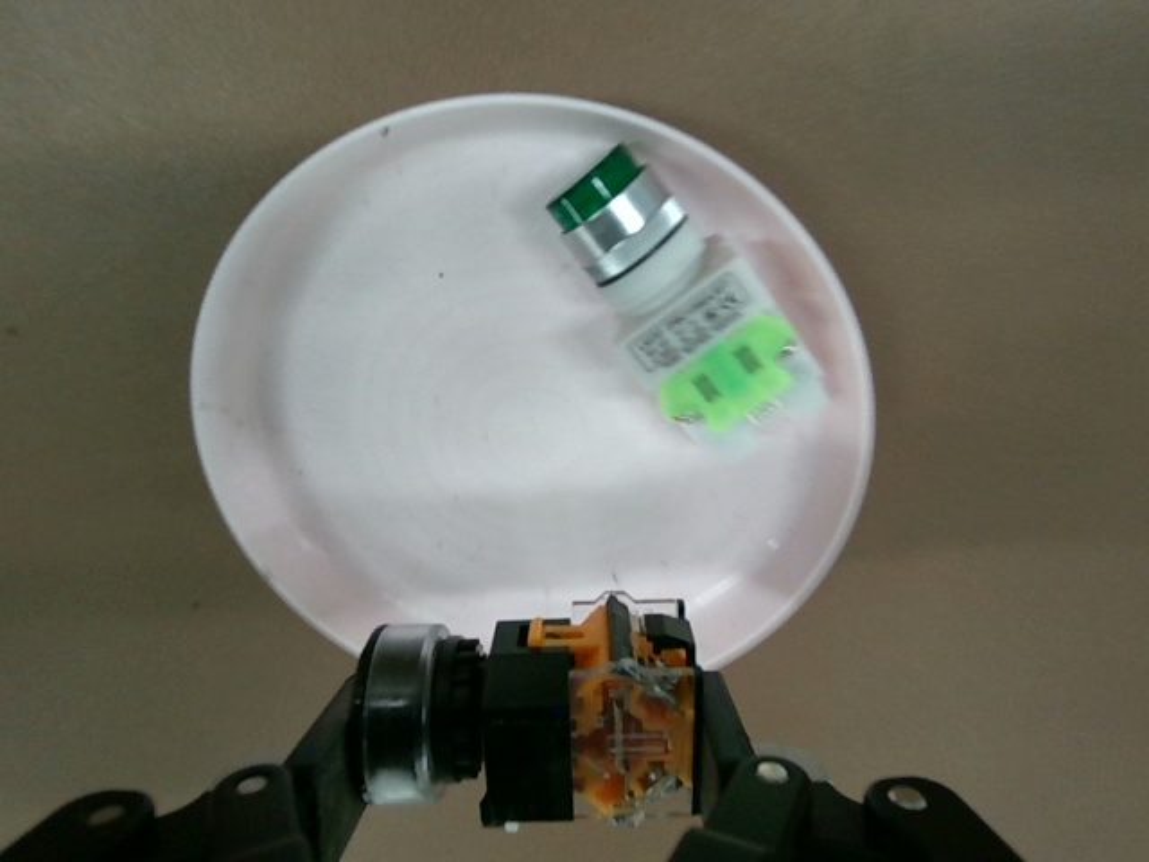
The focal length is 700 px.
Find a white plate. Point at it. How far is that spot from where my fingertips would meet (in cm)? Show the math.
Where the fingertips would meet: at (536, 701), depth ≈ 16.4 cm
White plate: at (433, 448), depth ≈ 21.2 cm
Forward = object depth − fingertip depth = 21.2 − 16.4 = 4.8 cm
Right of the fingertips ≈ -3.4 cm
Down from the fingertips ≈ -5.9 cm
Total distance = √(forward² + right² + down²) = √(4.8² + (-3.4)² + (-5.9)²) = 8.3 cm
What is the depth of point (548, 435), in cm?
20.9
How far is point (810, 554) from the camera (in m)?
0.208
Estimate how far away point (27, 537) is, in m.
0.236
